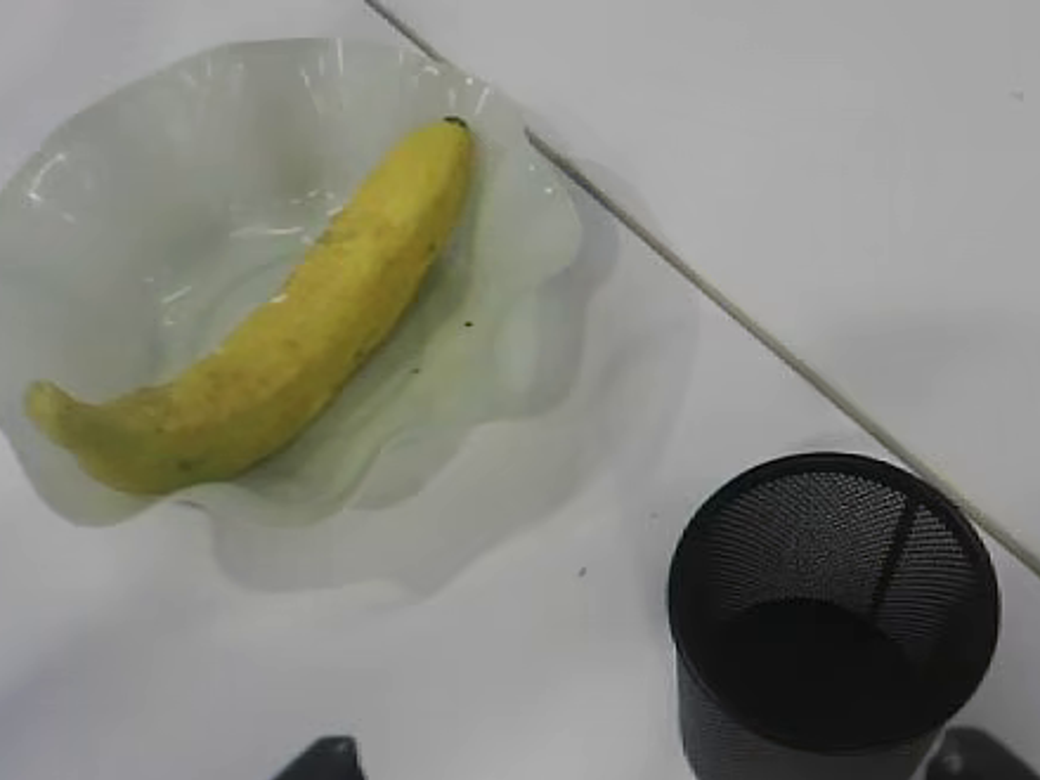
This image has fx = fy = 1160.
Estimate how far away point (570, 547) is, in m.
0.418
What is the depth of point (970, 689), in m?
0.282
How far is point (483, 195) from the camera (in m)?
0.452
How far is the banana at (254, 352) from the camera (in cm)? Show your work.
Real size ≈ 16.9 cm
Opposite edges: (82, 467), (460, 216)
Size in pixels = √((460 - 82)² + (467 - 216)²) = 454 px
Depth = focal length · real size / size in pixels = 1160 · 16.9 / 454 = 43.2 cm
